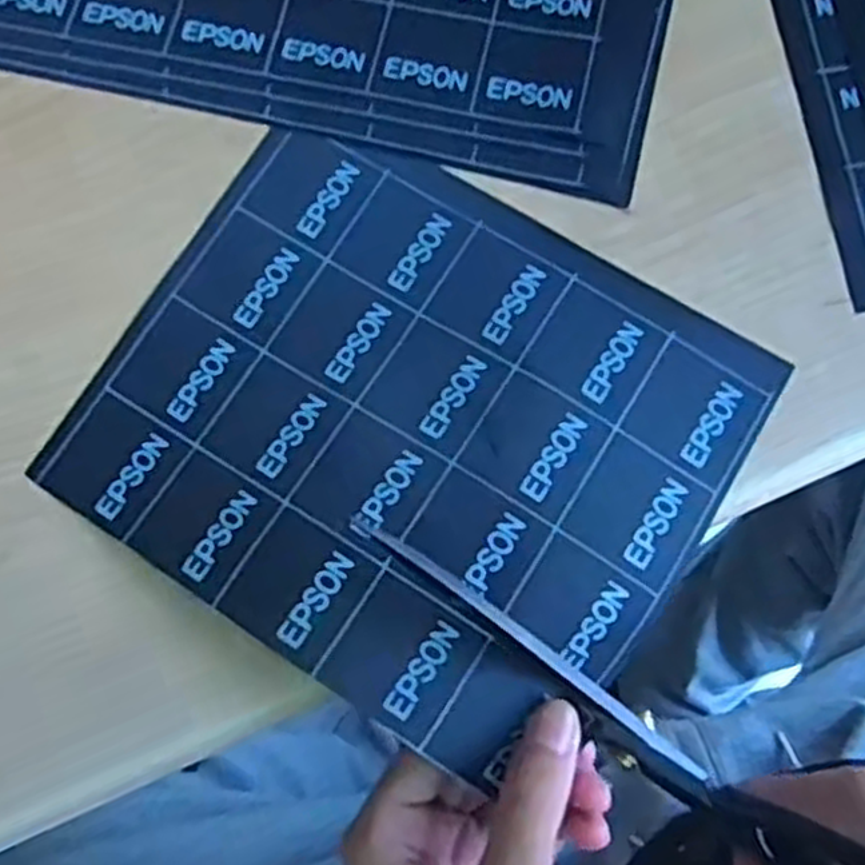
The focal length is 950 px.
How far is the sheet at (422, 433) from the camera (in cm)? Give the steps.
Edges: (177, 256), (668, 597)
True size ≈ 20.2 cm
Apparent size = sqrt((668 - 177)^2 + (597 - 256)^2) = 598 px
Distance = focal length * true size / apparent size = 950 * 20.2 / 598 = 32.1 cm
